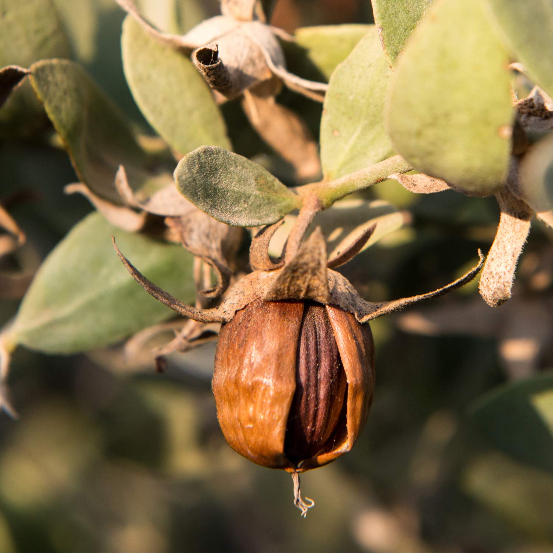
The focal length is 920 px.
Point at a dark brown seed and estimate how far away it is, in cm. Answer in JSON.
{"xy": [315, 386], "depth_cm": 9.1}
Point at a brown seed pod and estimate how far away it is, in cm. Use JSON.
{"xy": [294, 352], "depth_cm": 8.9}
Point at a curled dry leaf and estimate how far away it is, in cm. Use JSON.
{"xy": [505, 248], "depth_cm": 9.2}
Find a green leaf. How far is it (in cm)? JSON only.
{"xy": [98, 289], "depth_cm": 11.8}
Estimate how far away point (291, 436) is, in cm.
9.1
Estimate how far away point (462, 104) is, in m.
0.076
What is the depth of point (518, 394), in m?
0.130
